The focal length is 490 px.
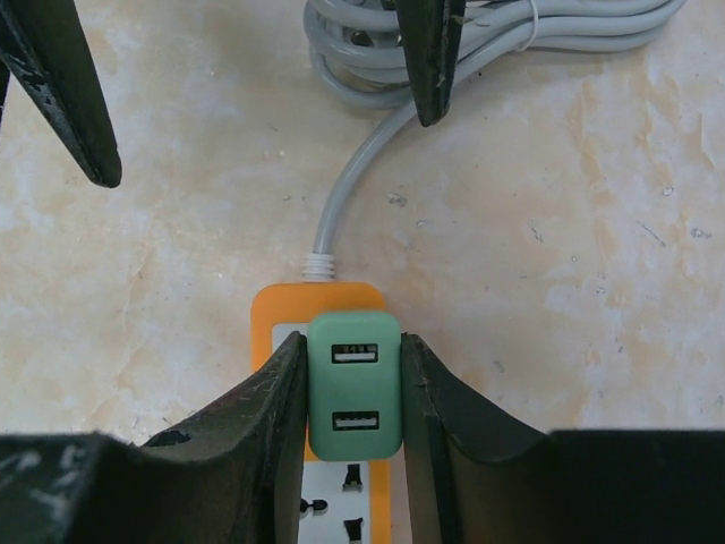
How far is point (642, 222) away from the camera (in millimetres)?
224

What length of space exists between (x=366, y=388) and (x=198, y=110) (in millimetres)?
144

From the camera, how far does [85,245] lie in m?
0.201

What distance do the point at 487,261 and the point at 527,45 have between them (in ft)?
0.321

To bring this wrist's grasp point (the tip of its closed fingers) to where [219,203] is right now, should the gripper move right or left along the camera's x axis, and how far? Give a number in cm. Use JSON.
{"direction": "left", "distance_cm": 5.9}

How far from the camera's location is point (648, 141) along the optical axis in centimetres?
22.6

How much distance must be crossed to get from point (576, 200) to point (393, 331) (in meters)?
0.136

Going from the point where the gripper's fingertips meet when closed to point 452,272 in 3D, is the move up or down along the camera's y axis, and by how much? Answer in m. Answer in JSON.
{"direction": "up", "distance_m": 0.021}

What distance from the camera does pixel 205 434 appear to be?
0.074m

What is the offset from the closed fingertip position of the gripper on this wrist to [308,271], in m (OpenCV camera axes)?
(-0.022, -0.022, 0.056)

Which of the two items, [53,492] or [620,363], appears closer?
[53,492]

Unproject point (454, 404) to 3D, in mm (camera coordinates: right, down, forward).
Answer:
(17, 24, 89)

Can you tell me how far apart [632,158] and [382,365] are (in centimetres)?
17.2

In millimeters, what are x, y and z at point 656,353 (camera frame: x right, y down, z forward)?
(136, 37, 221)

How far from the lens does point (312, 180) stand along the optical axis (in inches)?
8.29

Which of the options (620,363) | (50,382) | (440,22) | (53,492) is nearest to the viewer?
(53,492)

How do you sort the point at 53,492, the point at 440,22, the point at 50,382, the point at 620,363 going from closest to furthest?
the point at 53,492 < the point at 440,22 < the point at 50,382 < the point at 620,363

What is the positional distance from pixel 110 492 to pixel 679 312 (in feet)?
0.826

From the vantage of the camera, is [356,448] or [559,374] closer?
[356,448]

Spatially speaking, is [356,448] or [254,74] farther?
[254,74]

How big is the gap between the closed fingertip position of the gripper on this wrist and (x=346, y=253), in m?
0.069

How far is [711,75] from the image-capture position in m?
0.231

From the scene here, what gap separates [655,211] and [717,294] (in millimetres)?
50

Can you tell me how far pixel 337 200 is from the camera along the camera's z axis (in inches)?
8.26

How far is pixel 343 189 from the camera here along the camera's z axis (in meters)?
0.210

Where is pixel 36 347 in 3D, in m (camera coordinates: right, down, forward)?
(-0.130, 0.030, 0.197)

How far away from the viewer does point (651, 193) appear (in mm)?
225
